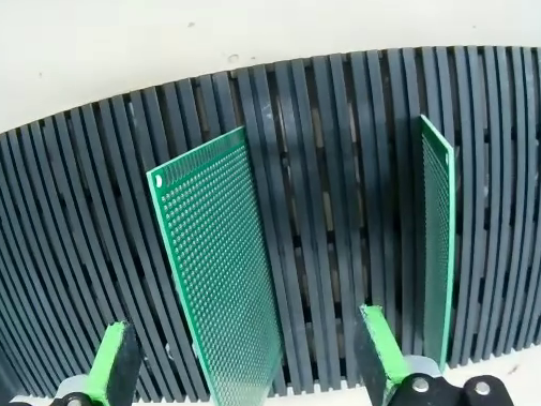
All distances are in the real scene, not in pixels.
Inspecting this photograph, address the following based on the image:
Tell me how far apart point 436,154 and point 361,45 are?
7.9cm

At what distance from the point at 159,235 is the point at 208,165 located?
67 millimetres

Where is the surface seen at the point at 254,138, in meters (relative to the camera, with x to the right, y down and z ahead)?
(-0.007, -0.027, 0.162)

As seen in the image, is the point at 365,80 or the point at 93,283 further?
the point at 93,283

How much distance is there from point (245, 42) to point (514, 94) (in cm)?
12.9

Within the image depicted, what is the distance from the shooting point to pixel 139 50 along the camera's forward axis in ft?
0.56

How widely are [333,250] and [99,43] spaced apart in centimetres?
15.4

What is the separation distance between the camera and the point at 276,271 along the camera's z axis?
0.594ft

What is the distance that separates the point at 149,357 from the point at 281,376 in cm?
7.6

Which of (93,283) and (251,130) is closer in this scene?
(251,130)

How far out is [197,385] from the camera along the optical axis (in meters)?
0.20

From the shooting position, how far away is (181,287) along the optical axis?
0.10m

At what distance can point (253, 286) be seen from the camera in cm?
16.3

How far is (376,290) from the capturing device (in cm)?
18.2

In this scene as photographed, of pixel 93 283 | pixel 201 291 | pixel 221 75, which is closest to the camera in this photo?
pixel 201 291

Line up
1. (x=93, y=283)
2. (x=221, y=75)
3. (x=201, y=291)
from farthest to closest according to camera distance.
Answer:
(x=93, y=283) > (x=221, y=75) > (x=201, y=291)

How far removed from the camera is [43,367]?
0.678 ft

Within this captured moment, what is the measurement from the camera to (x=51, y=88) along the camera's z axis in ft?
0.58

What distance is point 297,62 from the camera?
0.498 feet

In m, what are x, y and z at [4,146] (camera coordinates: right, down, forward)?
(-0.135, -0.031, 0.163)

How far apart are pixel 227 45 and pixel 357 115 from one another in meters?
0.07

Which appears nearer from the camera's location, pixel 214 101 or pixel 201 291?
pixel 201 291

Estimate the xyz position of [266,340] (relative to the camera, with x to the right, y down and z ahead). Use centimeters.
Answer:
(-0.2, 6.5, 17.6)
